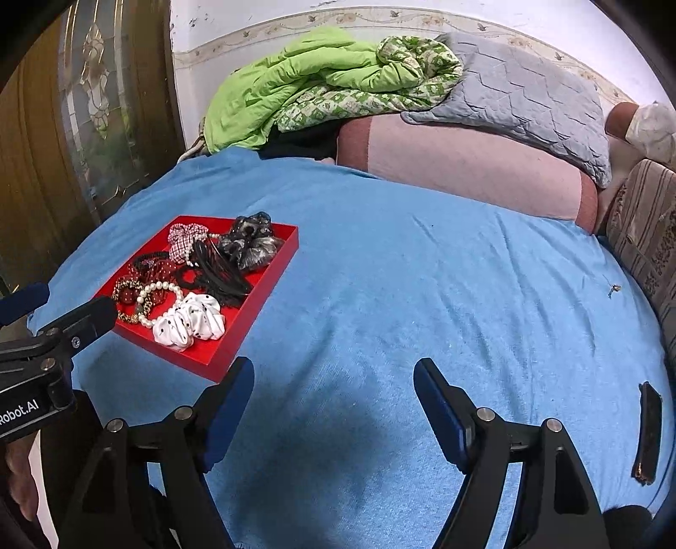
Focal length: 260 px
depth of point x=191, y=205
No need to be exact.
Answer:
485 mm
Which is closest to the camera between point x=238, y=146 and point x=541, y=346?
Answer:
point x=541, y=346
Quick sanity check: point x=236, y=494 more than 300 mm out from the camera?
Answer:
no
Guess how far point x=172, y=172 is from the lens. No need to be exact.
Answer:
656 mm
